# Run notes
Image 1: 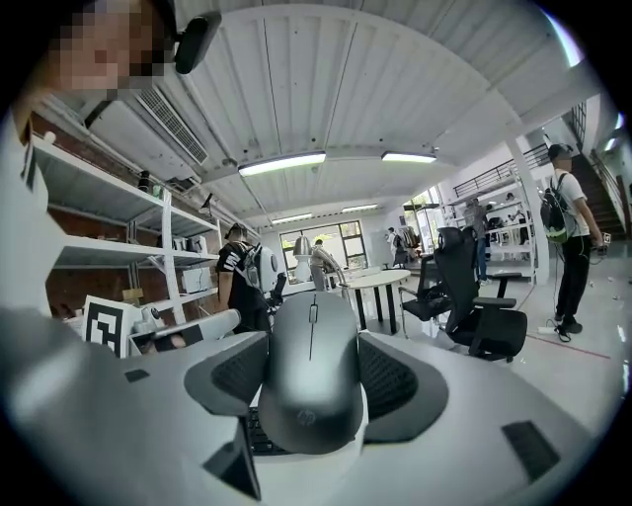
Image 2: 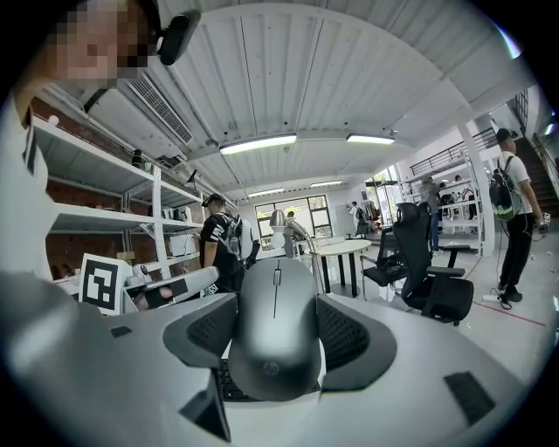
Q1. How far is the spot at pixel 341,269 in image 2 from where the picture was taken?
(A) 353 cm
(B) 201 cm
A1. B

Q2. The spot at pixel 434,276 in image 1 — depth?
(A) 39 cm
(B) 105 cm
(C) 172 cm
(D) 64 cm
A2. B

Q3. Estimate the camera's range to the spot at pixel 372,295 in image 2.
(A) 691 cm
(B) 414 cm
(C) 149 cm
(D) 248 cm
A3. C

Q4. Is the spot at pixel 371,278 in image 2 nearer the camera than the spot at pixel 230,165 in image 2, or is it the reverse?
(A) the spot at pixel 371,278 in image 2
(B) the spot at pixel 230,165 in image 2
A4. A

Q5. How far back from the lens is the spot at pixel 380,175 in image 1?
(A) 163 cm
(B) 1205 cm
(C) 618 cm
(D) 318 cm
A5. D

